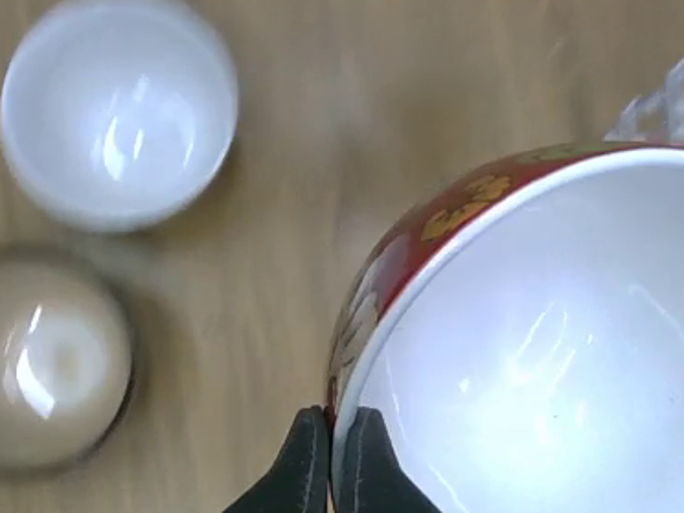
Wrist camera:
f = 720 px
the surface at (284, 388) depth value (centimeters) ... 41.1
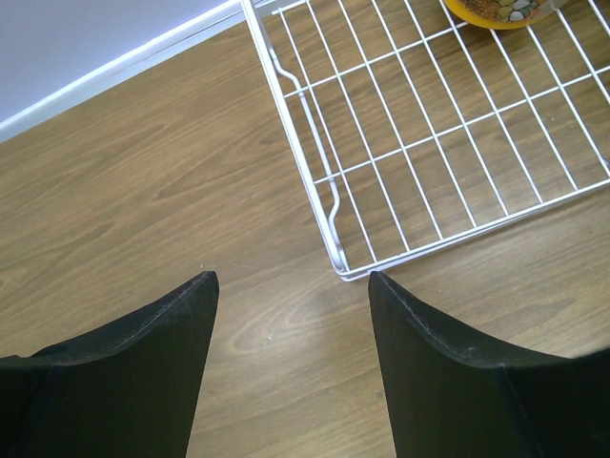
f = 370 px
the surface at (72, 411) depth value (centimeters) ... 6.0
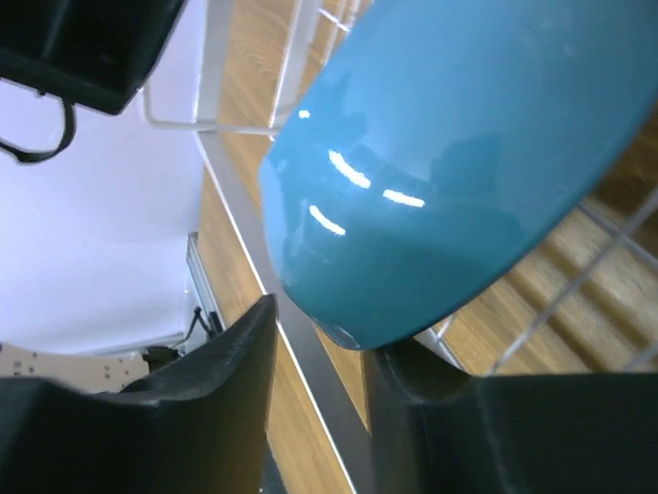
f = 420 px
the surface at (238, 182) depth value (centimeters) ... 24.1
